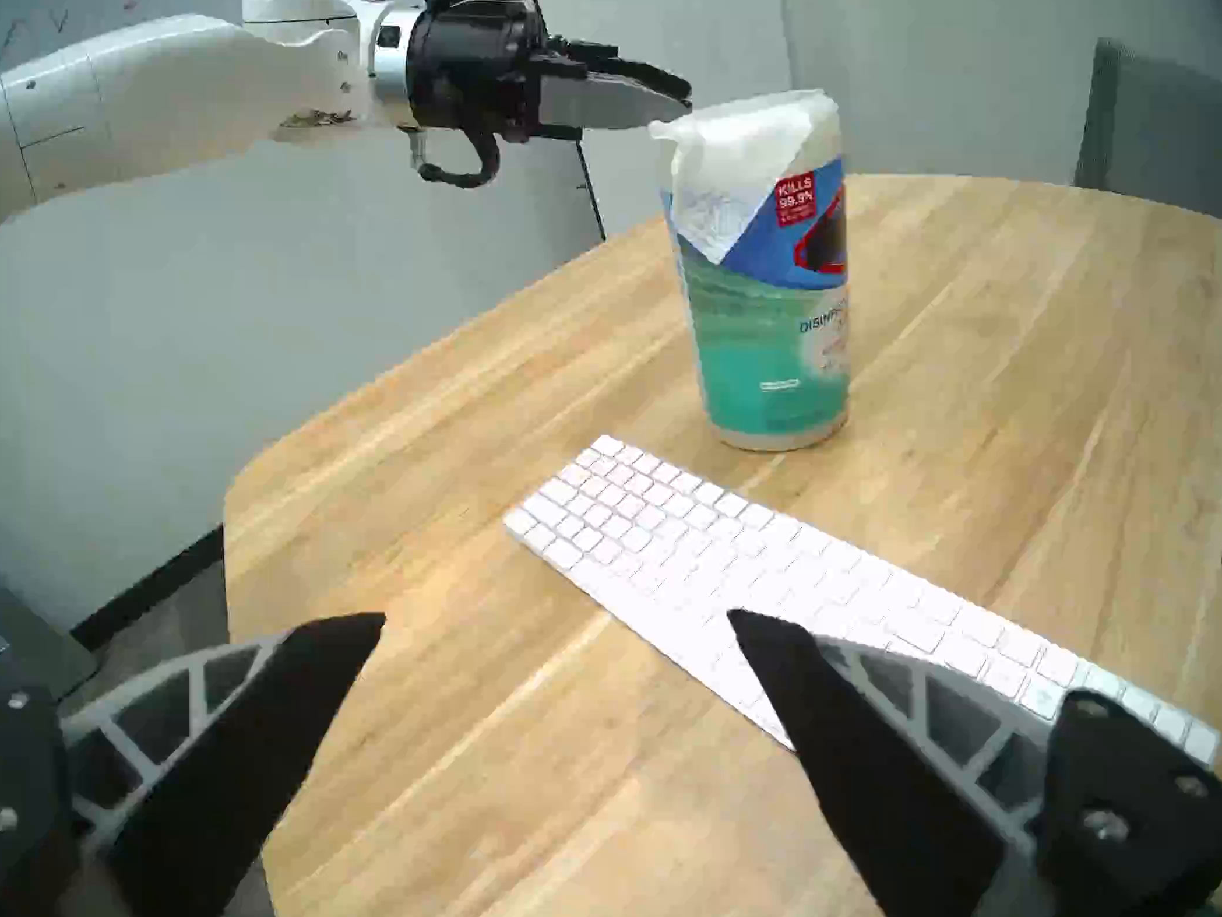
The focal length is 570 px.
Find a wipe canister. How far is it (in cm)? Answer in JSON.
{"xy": [750, 169], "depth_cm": 26.8}
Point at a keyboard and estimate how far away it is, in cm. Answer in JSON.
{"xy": [657, 543], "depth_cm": 35.7}
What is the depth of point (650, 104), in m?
0.29
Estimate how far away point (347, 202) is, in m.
1.70
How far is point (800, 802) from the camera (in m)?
0.23
